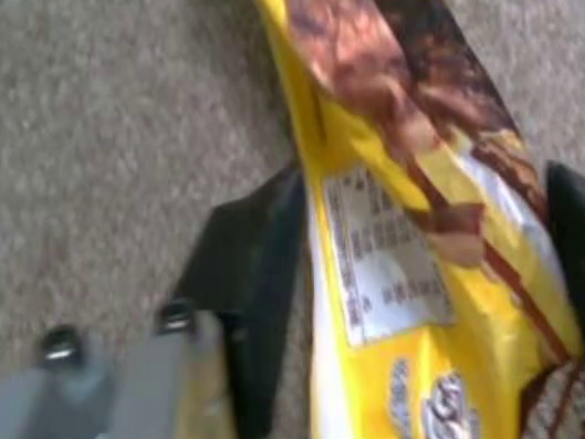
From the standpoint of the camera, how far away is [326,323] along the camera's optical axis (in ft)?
0.435

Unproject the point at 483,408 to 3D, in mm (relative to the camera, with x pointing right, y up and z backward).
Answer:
(45, -33, -122)

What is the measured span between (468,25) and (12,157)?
0.135 metres

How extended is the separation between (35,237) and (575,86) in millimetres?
169

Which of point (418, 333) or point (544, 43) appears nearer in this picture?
point (418, 333)

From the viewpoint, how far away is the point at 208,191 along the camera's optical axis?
0.151 metres

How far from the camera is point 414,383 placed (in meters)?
0.124

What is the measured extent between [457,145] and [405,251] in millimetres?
22

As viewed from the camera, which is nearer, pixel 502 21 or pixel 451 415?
pixel 451 415

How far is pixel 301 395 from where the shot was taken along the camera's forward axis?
13.9 cm

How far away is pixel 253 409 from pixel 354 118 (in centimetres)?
5.9

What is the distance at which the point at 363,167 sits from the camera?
131 millimetres

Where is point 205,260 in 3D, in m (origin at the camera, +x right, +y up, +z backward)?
(-0.015, -0.005, -0.101)

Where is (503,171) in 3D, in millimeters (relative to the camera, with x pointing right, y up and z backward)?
(48, 8, -116)

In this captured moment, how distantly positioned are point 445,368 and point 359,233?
1.23 inches

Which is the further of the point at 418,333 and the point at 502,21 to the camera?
the point at 502,21

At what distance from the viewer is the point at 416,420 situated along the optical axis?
12.4 centimetres

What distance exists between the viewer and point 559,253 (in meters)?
0.112

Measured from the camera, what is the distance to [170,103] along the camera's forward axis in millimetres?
154

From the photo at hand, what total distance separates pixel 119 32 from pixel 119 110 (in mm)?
17

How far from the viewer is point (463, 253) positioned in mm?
114
